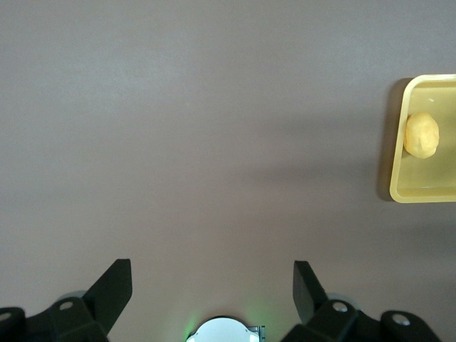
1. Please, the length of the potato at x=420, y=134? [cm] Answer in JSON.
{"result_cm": 9}
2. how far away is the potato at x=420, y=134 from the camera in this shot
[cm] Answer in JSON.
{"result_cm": 54}
